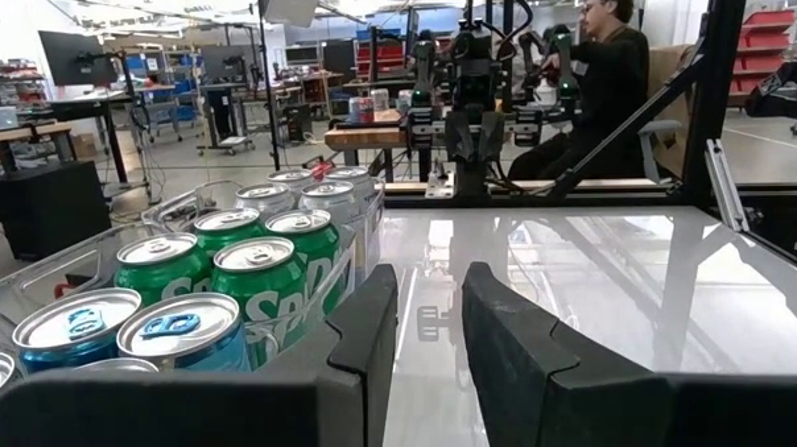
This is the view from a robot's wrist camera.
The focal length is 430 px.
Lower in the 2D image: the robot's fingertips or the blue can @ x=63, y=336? In the 2D image, the blue can @ x=63, y=336 appears lower than the robot's fingertips.
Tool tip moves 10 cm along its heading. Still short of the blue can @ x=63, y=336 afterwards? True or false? false
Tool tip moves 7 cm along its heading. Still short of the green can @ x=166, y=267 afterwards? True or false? true
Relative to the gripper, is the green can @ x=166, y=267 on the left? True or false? true
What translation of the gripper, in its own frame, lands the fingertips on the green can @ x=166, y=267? In the end effector's own frame, reaching the green can @ x=166, y=267 takes a move of 16.9 cm to the left, 8.1 cm down and 16.9 cm forward.
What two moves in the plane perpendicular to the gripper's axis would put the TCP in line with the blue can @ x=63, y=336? 15.8 cm to the left and 6.2 cm down in the gripper frame.
